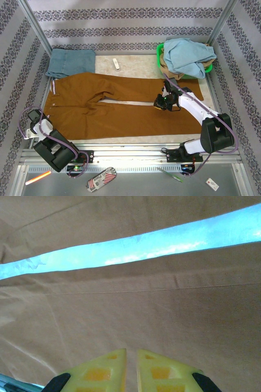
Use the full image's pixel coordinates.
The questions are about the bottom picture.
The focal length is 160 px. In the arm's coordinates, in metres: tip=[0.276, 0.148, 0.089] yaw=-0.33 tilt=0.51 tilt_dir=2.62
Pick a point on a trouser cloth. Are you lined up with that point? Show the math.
Trouser cloth: pixel (134, 314)
Where the gripper would land: (169, 306)
Error right in the image: about -0.038 m
Error up in the image: about -0.017 m
Image right, in the arm's axes = (cos(yaw), sin(yaw)) = (cos(-0.33), sin(-0.33)) = (0.946, -0.324)
Image up, in the arm's axes = (-sin(yaw), cos(yaw)) = (0.324, 0.946)
Move = error right * image right + error up * image up = -0.038 * (0.946, -0.324) + (-0.017) * (0.324, 0.946) = (-0.041, -0.004) m
New position = tip + move = (0.276, 0.148) + (-0.041, -0.004) = (0.235, 0.144) m
Distance to move = sqrt((-0.041)^2 + (-0.004)^2) = 0.041 m
Lined up (within 0.02 m)? 0.041 >= 0.02, so no
